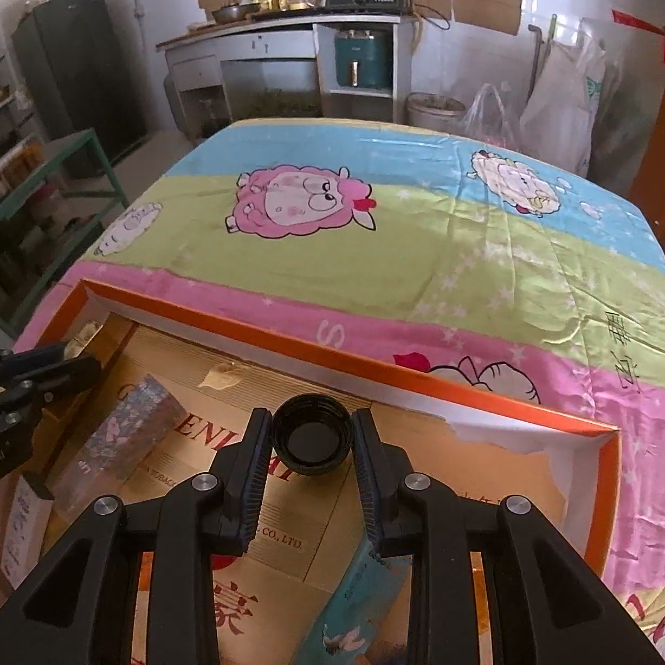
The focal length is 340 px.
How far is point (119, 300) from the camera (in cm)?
17.3
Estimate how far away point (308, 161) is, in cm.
28.2
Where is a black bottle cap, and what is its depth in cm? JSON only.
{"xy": [312, 439], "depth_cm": 12.4}
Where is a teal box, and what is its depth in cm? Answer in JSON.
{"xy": [357, 594], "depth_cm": 9.2}
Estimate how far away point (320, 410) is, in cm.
12.5
